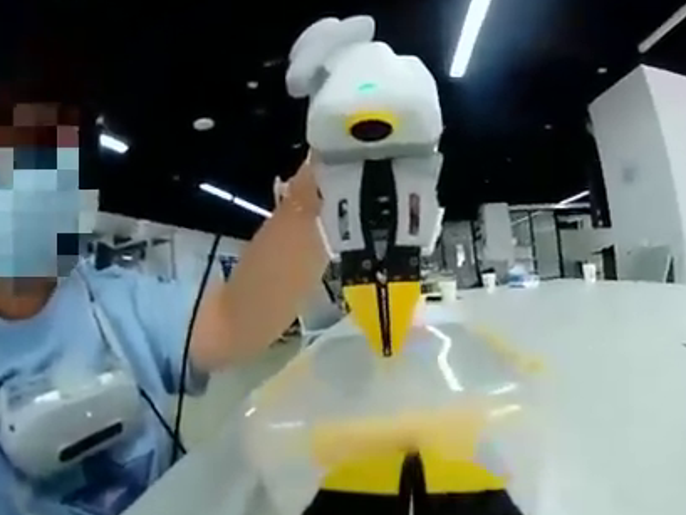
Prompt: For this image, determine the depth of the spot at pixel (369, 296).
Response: Roughly 21.1cm from the viewpoint.

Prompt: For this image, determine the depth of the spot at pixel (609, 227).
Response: Roughly 284.2cm from the viewpoint.

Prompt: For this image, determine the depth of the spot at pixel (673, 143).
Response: Roughly 179.0cm from the viewpoint.

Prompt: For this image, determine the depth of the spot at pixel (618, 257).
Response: Roughly 271.0cm from the viewpoint.

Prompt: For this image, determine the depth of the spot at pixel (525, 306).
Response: Roughly 88.2cm from the viewpoint.

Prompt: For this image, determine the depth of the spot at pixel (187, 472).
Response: Roughly 22.3cm from the viewpoint.

